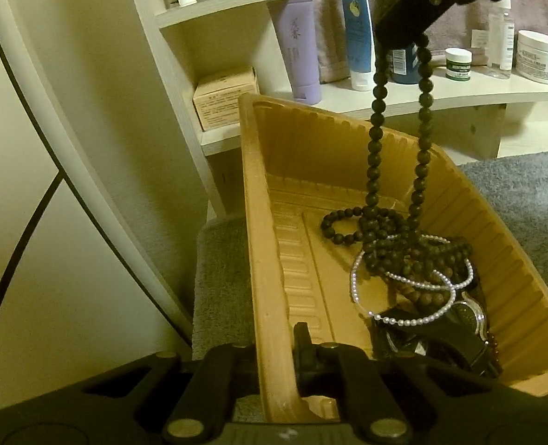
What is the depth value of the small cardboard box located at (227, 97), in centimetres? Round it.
31 centimetres or so.
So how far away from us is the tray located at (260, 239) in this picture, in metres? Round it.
Its depth is about 0.15 metres.
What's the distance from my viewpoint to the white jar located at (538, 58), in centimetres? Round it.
Roughly 28 centimetres.
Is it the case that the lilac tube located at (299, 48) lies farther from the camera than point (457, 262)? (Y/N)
Y.
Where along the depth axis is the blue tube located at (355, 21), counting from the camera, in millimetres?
I'd say 286 millimetres.
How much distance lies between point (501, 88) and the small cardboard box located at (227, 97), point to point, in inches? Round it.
It's about 12 inches.
